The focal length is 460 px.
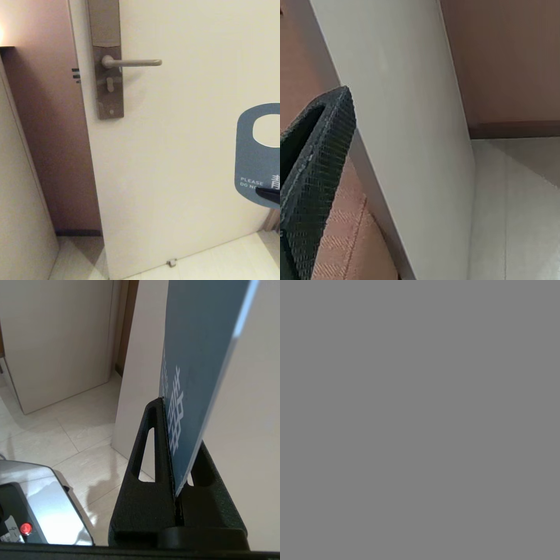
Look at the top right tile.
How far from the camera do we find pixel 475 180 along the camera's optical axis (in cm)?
95.9

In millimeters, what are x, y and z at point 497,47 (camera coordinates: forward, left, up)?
(919, -158, 189)

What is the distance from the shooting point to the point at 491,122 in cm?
108.5

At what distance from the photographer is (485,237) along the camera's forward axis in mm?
875

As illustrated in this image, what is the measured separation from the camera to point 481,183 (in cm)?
95.1

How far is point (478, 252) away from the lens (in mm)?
861

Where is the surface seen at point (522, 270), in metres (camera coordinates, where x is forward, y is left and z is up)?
(0.818, -0.182, -0.231)

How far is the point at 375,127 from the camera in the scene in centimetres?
50.7

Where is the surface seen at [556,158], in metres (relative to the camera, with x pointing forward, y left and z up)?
(0.933, -0.283, -0.038)

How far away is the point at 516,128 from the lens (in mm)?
1080

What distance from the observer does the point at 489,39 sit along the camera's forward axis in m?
0.90

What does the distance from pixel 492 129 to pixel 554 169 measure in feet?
0.68

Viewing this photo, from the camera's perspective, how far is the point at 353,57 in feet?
1.50
